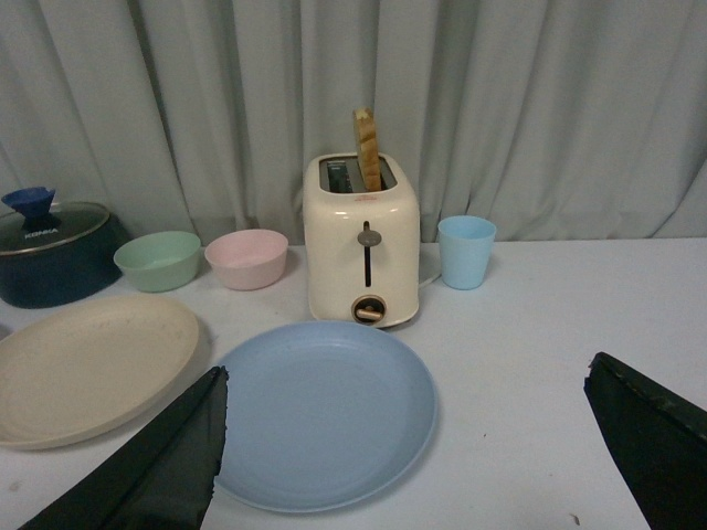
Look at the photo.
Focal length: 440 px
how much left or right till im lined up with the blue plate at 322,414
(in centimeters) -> Should be 3.9 cm left.
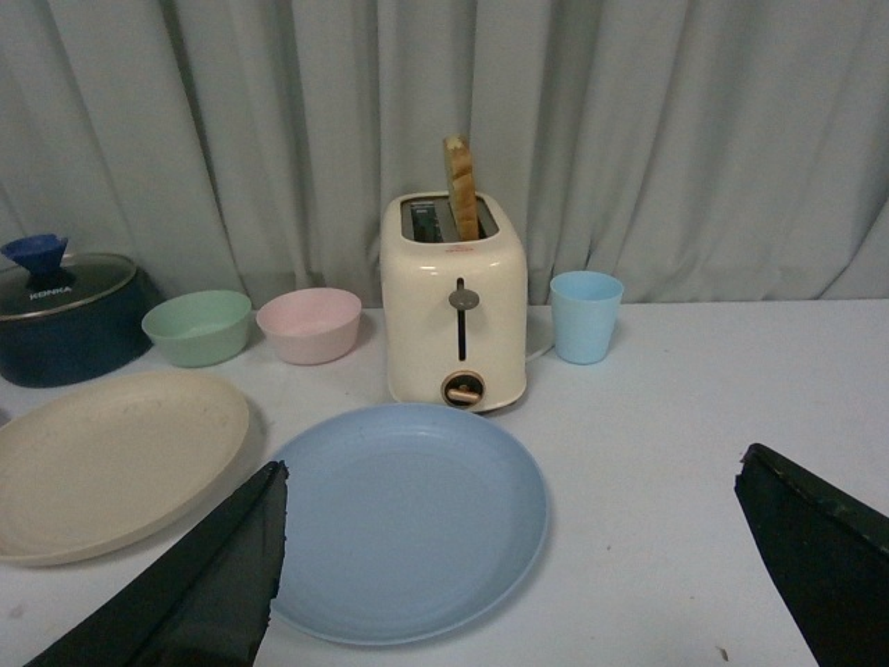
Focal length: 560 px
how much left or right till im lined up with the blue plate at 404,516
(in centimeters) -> Should be 4.0 cm left.
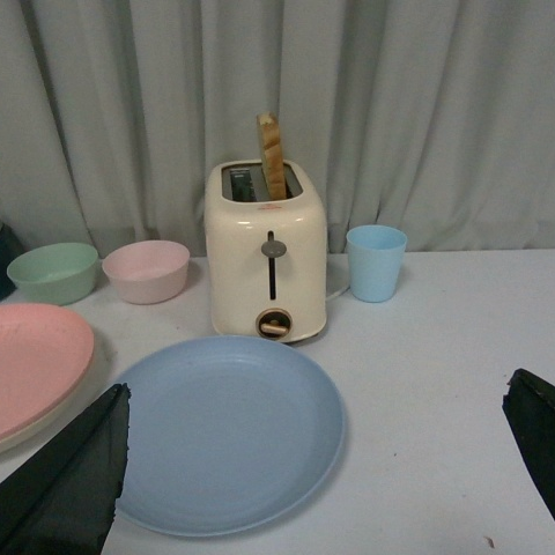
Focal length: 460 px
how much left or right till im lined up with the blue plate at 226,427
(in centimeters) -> Should be 4.2 cm left.
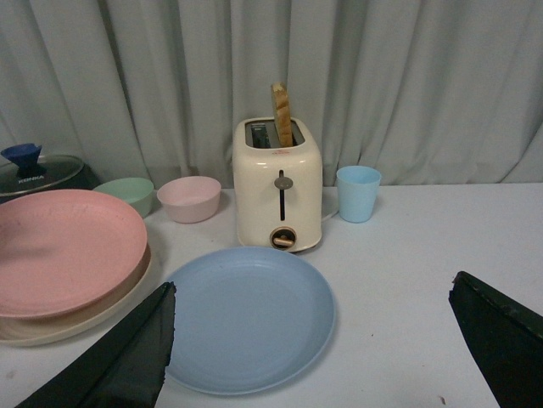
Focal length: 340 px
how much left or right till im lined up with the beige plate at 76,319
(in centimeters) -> Should be 24.3 cm left.
